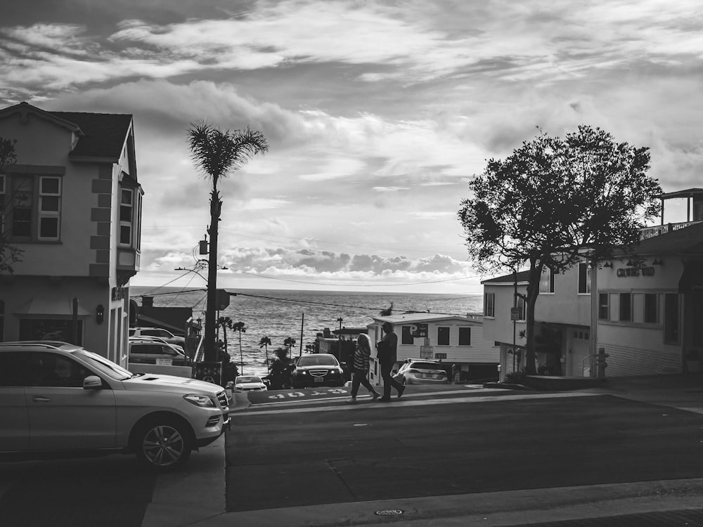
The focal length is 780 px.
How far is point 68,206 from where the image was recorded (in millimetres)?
22344

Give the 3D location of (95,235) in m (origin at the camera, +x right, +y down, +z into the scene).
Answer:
(-7.30, -0.81, 22.41)

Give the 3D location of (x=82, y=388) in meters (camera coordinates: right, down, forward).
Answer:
(-3.42, 1.59, 9.96)

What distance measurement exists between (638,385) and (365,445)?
11974 mm

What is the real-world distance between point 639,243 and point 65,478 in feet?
79.1

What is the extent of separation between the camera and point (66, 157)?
22297 mm

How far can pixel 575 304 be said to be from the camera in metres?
37.5

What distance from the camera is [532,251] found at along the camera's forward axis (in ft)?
92.3

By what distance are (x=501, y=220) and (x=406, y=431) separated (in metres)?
16.5

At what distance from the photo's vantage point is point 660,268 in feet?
86.6

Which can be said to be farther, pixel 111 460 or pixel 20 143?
pixel 20 143

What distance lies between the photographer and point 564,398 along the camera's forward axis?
18047mm

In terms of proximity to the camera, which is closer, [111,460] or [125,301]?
[111,460]

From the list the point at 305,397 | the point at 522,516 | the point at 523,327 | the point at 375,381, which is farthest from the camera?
the point at 375,381

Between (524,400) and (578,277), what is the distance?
20767 millimetres

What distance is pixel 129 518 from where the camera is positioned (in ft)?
26.3

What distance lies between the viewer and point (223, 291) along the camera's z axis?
77.1ft

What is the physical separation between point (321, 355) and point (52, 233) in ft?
49.4

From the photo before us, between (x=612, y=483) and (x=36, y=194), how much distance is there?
18216 millimetres

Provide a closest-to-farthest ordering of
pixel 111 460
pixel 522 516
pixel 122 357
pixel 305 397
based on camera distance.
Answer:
pixel 522 516
pixel 111 460
pixel 305 397
pixel 122 357

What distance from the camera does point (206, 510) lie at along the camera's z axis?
328 inches

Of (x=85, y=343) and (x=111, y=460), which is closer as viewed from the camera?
(x=111, y=460)

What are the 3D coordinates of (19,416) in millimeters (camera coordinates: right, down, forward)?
(-4124, 1898, 9734)
